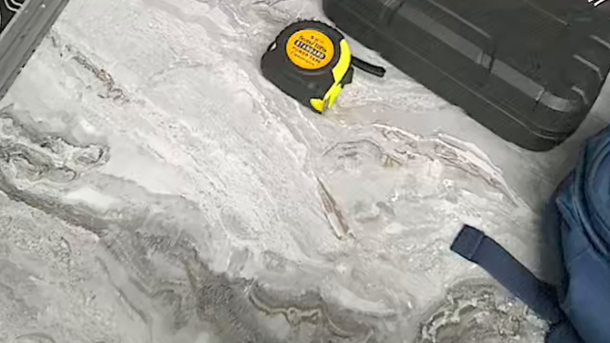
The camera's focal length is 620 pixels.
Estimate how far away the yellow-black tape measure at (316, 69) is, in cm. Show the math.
Real size ≈ 7.1 cm
Opposite edges: (293, 98), (344, 38)
Size in the image = sqrt((344 - 293)^2 + (98 - 38)^2) = 79 px
Depth = focal length * real size / size in the image = 620 * 7.1 / 79 = 55.7 cm
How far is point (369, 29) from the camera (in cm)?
58.3
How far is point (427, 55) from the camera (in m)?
0.552
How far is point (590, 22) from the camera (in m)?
0.549
